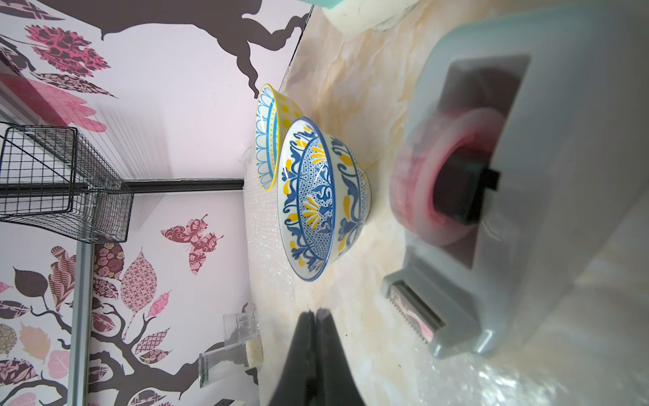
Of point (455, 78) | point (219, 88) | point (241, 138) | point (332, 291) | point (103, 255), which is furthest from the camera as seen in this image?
point (103, 255)

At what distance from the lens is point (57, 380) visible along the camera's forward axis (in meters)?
0.58

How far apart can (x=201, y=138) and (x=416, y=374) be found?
2.046 ft

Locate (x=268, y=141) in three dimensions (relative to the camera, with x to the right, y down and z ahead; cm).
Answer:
(-6.7, -7.2, 31.8)

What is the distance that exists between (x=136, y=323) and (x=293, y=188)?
75.9 centimetres

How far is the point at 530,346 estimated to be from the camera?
97mm

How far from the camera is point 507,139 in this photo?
0.06 m

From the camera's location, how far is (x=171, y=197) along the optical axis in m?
0.79

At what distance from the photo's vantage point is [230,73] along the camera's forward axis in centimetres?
40.6

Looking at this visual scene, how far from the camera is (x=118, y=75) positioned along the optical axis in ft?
1.25

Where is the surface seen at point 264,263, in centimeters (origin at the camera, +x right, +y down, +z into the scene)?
(-12.3, 14.6, 53.6)

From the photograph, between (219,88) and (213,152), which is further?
(213,152)

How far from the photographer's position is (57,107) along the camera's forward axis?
42.5 cm

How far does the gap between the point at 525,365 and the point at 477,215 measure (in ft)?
0.25

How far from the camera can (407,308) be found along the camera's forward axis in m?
0.10

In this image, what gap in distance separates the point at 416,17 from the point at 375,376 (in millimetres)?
251

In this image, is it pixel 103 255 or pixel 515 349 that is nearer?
pixel 515 349

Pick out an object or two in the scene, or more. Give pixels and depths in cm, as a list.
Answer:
- tape dispenser [491, 196]: 6.8 cm
